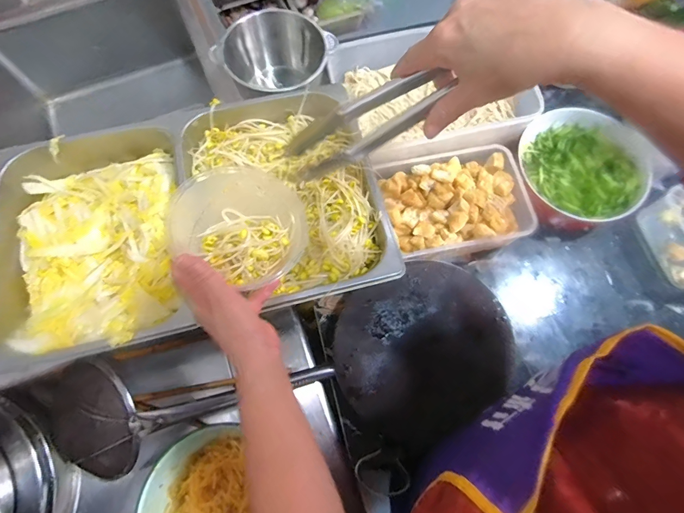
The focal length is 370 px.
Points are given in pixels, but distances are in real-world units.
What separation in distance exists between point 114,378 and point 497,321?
1.711 feet

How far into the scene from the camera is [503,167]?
0.563 m

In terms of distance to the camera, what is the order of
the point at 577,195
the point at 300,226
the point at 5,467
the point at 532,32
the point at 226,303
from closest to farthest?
the point at 532,32
the point at 226,303
the point at 300,226
the point at 5,467
the point at 577,195

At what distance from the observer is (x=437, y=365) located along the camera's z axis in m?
0.512

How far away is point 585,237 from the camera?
61.1cm

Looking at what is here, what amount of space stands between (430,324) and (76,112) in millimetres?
956

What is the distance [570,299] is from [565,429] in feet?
1.198

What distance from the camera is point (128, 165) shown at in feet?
1.800

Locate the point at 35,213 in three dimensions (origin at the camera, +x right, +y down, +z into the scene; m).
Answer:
(-0.424, -0.059, 0.517)

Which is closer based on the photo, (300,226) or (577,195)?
(300,226)

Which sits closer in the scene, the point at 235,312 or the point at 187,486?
the point at 235,312

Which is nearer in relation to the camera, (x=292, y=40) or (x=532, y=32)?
(x=532, y=32)

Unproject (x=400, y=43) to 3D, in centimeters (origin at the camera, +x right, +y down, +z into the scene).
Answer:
(10.0, -36.1, 63.2)

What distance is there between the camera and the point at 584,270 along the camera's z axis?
59.6cm

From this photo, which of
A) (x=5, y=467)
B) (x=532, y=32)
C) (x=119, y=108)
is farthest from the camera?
(x=119, y=108)

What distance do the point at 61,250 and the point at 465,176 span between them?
22.91 inches

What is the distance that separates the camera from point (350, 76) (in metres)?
0.666

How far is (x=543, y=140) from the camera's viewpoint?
2.065 ft

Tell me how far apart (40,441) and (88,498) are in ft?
0.349

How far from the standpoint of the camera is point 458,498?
0.257 metres

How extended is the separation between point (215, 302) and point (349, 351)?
234mm

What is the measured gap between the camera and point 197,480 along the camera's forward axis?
0.480 metres

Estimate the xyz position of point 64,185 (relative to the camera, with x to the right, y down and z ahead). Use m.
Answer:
(-0.425, -0.110, 0.572)
